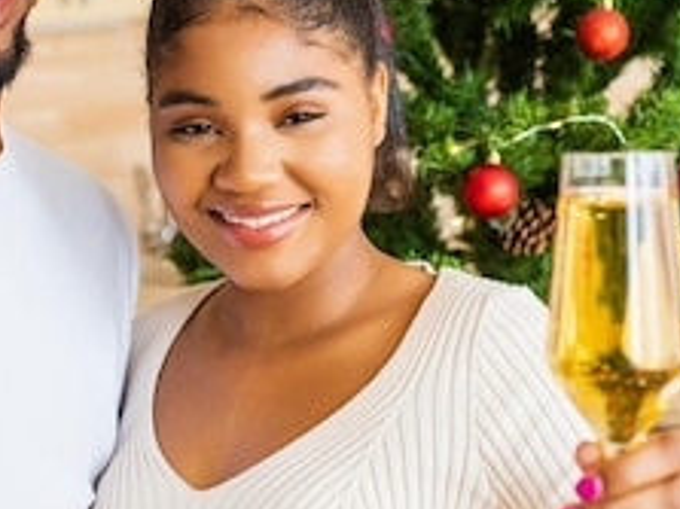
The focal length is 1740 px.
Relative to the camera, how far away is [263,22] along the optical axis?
1264mm

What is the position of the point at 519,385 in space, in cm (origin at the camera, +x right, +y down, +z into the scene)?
(12, 9, 120)

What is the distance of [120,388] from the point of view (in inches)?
56.0

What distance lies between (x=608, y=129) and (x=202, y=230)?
60 centimetres

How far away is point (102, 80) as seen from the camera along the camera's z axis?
15.4ft

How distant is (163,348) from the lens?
1.44m

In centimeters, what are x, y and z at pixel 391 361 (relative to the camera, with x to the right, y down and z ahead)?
(4, 8, 126)

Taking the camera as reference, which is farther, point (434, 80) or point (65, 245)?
point (434, 80)

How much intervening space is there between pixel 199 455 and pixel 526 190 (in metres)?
0.64

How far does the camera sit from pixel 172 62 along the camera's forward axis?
128cm

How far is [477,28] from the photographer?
190 cm

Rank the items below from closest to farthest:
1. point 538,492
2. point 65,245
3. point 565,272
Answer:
point 565,272 < point 538,492 < point 65,245

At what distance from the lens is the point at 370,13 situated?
135 centimetres

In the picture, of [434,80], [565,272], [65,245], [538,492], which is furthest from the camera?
[434,80]

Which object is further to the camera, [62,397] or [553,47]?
[553,47]

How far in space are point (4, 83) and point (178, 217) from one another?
0.18 metres

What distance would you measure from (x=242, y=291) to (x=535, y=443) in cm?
32

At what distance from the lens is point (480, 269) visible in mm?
1857

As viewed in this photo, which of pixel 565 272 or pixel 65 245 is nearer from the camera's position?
pixel 565 272

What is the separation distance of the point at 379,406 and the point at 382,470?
0.16ft

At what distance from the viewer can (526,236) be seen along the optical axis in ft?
6.03

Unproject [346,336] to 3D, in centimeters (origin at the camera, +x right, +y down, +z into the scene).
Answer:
(0, 6, 132)

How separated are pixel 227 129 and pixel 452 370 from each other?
0.24 meters
